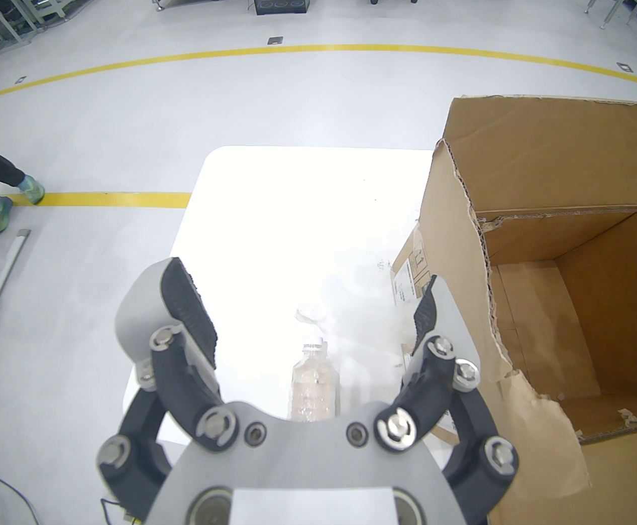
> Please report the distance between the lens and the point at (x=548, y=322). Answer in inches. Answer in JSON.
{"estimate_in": 14.8}
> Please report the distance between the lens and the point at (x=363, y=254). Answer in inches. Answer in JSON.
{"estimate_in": 17.1}
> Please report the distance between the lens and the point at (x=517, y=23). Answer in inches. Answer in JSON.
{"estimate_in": 78.4}
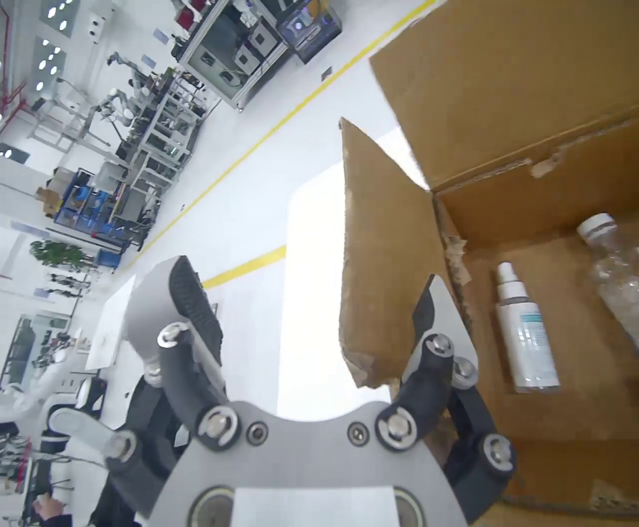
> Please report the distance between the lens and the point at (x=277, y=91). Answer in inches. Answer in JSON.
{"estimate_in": 101.3}
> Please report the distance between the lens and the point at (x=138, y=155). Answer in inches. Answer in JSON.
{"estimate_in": 162.2}
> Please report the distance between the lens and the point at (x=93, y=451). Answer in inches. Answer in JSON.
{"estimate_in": 50.2}
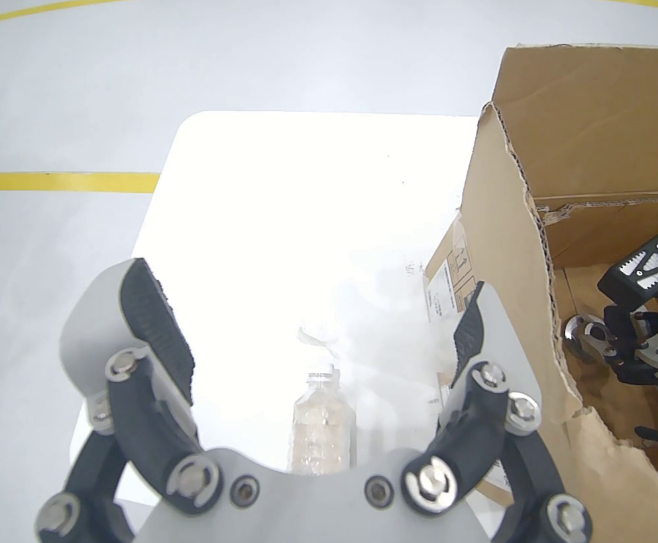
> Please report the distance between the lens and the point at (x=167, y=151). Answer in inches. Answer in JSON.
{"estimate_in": 51.0}
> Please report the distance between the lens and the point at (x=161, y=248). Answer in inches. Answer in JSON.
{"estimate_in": 17.6}
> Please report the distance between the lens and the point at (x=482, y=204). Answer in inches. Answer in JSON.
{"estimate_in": 9.5}
